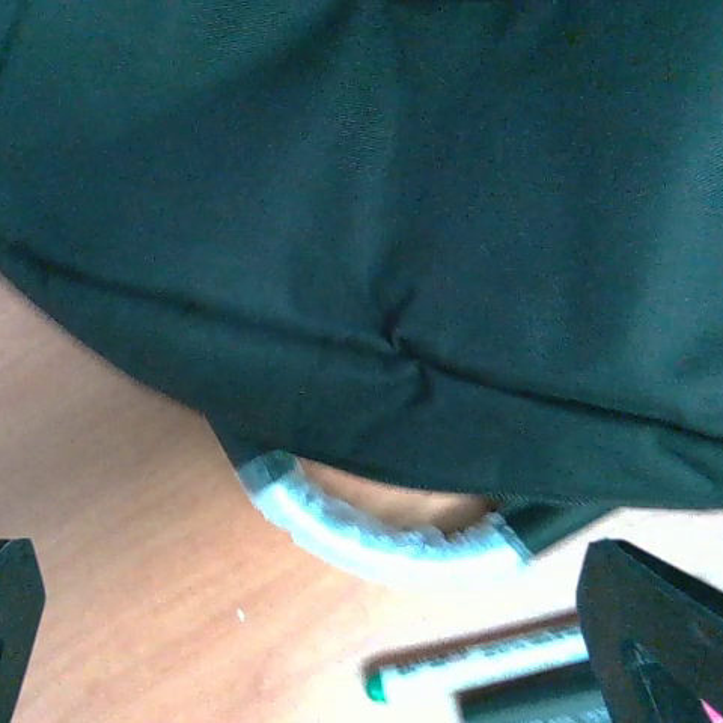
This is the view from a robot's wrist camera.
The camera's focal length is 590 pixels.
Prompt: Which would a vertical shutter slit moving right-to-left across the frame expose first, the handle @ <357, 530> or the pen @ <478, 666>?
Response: the pen

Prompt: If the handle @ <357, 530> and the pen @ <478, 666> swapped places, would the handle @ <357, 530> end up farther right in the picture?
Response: yes

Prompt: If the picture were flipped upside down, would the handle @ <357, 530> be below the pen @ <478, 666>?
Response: yes

